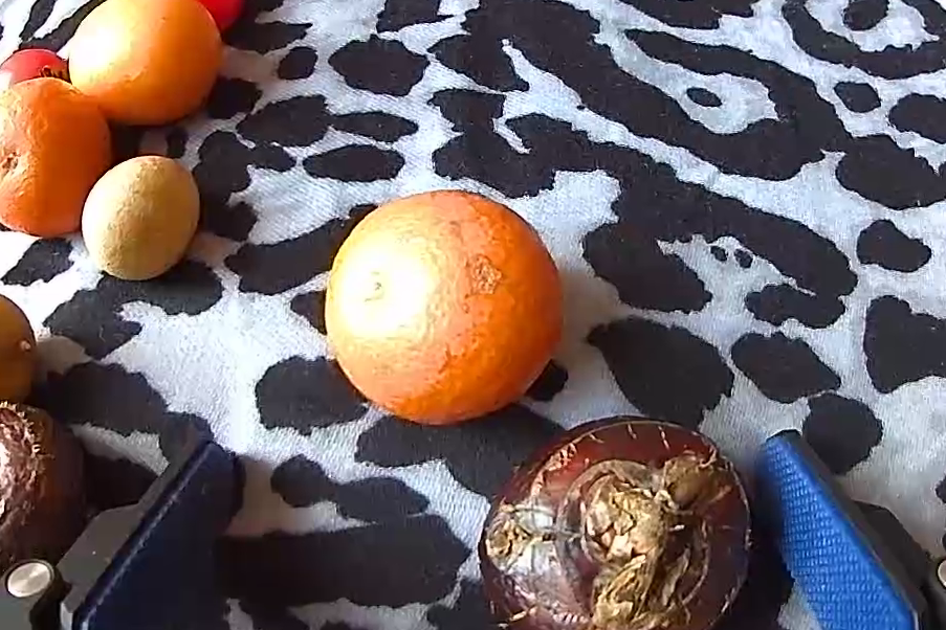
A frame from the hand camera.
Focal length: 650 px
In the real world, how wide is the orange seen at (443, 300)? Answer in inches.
1.5
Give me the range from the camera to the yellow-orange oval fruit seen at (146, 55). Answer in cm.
13.5
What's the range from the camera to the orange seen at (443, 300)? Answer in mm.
93
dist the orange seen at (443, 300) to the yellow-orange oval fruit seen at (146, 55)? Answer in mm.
103
